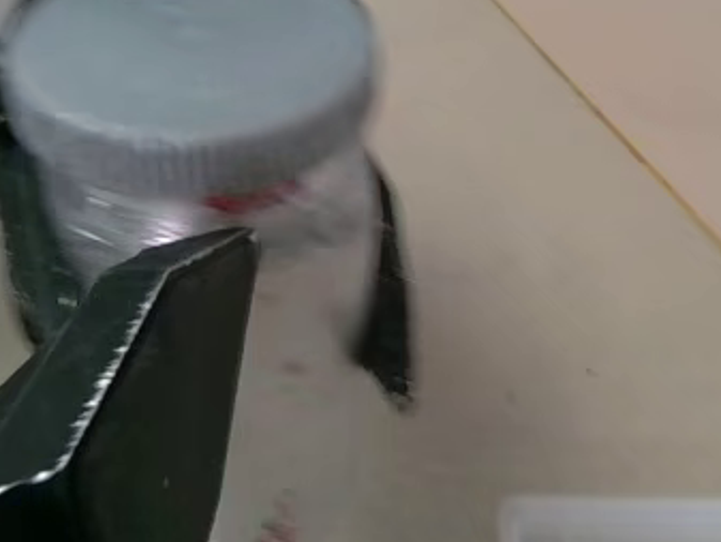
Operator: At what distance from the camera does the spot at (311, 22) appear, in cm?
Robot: roughly 12.6cm
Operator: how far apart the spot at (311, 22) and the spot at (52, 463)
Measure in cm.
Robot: roughly 8.2cm
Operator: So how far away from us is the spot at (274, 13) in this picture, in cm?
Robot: roughly 12.8cm
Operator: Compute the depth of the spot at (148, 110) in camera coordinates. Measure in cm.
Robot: roughly 10.6cm
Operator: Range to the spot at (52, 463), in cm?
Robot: roughly 6.2cm
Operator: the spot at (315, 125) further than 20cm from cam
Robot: no
